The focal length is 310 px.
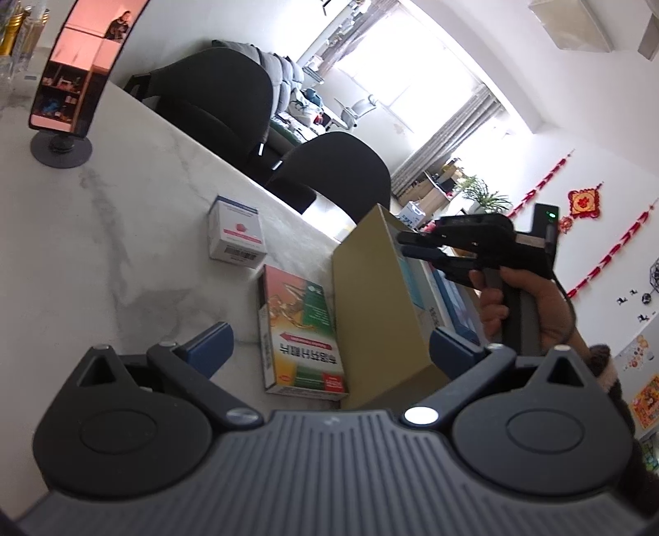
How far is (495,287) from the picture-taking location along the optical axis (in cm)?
27.9

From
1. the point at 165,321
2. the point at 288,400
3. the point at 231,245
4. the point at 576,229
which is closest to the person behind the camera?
the point at 165,321

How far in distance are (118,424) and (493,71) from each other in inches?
171.18

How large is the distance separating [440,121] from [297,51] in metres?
2.64

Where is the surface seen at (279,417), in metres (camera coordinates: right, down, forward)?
(-0.011, 0.035, 0.060)

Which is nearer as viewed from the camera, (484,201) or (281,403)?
(281,403)

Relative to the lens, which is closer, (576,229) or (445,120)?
(576,229)

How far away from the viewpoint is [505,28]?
218.5 cm

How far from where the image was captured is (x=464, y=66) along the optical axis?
384.4 centimetres

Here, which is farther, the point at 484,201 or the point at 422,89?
the point at 422,89

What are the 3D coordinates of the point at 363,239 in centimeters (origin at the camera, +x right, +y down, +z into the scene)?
(4.5, -2.4, 43.4)

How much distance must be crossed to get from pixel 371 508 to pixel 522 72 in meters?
4.21

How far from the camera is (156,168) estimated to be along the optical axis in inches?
13.43

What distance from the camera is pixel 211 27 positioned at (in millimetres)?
910

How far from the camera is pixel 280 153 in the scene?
1178mm

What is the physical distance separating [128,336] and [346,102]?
478.4 centimetres

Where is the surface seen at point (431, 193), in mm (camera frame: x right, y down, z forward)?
(1477, -932, 4334)

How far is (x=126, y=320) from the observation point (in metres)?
0.20

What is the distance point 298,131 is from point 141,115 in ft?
7.08

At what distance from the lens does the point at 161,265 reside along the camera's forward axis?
0.26 m

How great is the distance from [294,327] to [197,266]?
0.12 meters

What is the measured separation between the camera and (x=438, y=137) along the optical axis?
4.45 meters

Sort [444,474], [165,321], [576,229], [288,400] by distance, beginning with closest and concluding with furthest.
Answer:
1. [444,474]
2. [165,321]
3. [288,400]
4. [576,229]
